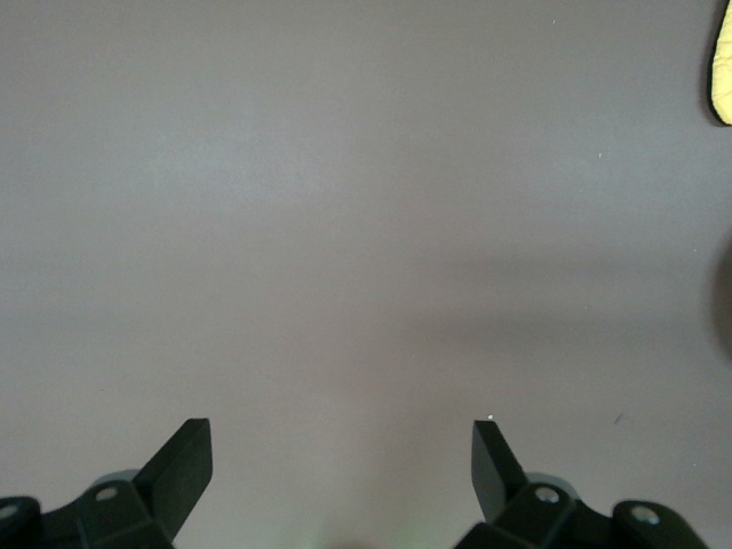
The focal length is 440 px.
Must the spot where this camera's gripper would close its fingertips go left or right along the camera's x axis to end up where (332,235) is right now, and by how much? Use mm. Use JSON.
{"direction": "left", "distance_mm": 41}

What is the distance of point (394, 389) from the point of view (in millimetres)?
648

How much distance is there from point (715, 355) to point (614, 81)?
0.410 m

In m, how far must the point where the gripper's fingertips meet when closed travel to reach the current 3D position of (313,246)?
0.469

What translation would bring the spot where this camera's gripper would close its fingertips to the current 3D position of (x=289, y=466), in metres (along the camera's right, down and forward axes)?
(-0.111, 0.222, 0.509)

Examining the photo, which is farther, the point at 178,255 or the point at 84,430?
the point at 84,430

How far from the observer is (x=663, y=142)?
1.907 ft

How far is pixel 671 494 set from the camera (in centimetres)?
66.6

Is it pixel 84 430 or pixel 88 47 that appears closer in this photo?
pixel 88 47

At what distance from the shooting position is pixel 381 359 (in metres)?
0.641

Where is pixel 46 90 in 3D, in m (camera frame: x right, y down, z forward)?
(-0.434, -0.253, 0.590)

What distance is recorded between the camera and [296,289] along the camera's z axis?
0.626 metres

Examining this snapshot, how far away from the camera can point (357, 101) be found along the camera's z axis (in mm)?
581

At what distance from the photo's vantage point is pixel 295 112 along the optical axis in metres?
0.586

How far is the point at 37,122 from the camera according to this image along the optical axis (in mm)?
597

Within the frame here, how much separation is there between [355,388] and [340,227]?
0.772 feet

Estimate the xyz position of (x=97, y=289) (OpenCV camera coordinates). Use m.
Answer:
(-0.392, 0.015, 0.634)

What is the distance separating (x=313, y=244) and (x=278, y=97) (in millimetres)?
199

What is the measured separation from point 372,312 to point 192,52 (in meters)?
0.422

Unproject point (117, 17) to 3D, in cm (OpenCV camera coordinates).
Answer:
(-32.9, -34.1, 57.2)

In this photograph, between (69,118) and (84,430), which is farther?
(84,430)

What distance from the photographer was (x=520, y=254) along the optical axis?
61.1cm

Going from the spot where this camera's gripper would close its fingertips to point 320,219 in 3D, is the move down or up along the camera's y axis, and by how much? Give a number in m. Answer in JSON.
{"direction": "up", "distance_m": 0.145}

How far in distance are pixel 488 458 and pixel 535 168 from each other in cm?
53.9

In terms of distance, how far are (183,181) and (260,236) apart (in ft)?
0.419
